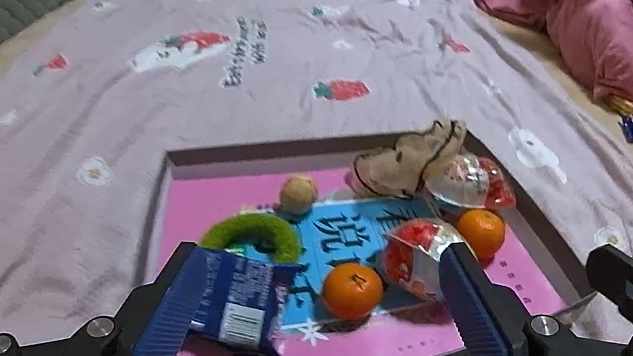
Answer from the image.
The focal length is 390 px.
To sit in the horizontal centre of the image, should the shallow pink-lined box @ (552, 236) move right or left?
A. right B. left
B
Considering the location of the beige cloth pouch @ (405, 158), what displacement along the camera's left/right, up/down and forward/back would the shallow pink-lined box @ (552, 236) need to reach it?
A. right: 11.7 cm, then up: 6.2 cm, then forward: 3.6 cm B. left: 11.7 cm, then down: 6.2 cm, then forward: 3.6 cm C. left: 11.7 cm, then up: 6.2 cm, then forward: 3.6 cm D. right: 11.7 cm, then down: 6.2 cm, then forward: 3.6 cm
C
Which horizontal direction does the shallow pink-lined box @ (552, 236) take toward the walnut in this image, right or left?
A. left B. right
A
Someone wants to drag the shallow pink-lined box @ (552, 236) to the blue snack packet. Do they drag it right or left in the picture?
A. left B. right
A
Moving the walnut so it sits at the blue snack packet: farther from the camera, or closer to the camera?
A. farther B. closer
B
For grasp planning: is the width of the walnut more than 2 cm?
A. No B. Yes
B
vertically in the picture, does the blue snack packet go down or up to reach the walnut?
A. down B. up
B
